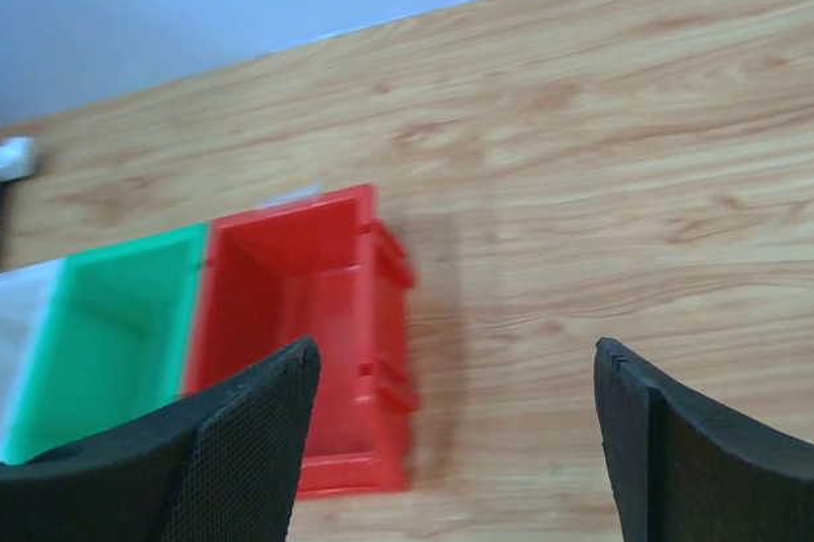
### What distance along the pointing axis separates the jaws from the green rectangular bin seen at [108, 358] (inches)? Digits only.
5.7

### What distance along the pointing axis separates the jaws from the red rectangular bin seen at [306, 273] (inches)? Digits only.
7.7

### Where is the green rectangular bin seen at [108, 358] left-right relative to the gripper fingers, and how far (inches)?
left: 10.8

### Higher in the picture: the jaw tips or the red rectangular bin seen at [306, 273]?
the red rectangular bin seen at [306, 273]

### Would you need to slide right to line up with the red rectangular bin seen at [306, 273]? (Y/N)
N

